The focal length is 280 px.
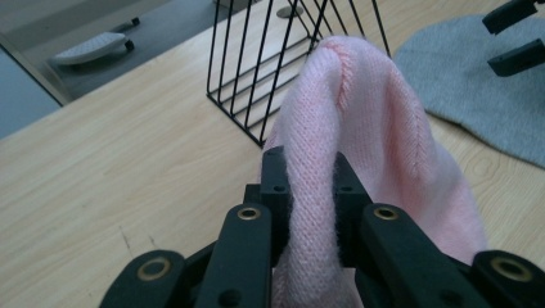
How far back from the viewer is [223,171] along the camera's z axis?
0.992ft

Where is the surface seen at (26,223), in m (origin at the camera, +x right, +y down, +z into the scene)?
(-0.265, 0.075, 0.298)

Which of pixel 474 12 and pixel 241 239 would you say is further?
pixel 474 12

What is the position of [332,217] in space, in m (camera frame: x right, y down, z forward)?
(0.017, 0.018, 0.081)

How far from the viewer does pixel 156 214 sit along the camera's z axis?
28.1 cm

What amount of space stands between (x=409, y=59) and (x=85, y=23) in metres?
1.30

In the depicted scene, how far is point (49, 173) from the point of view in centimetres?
33.9

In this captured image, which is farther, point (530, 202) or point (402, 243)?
point (530, 202)

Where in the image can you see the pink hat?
(360, 128)

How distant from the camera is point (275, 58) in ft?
1.37

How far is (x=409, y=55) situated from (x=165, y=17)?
1.98 m

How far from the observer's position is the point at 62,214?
29.9 cm

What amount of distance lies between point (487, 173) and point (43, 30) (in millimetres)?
1443

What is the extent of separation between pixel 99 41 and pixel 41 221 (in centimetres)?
166.5

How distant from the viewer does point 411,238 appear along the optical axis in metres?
0.06

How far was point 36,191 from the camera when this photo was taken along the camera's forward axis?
0.32 metres

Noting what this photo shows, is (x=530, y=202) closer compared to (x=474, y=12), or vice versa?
(x=530, y=202)

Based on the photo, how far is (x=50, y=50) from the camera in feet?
3.66
